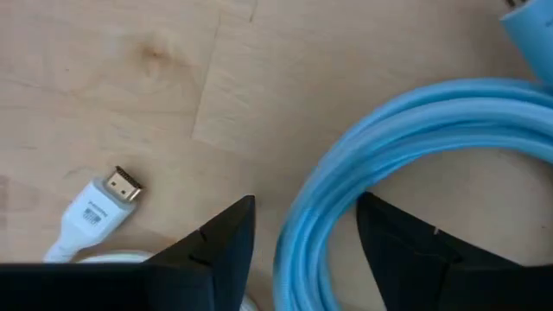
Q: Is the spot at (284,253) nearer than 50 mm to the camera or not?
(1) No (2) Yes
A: 1
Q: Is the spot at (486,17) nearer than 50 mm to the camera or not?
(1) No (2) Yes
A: 1
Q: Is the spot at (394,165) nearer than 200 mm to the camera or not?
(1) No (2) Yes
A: 2
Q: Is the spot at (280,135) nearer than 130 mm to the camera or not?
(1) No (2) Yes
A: 2
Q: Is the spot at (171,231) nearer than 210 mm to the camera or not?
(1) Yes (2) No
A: 1
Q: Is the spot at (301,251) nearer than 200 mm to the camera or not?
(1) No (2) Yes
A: 2
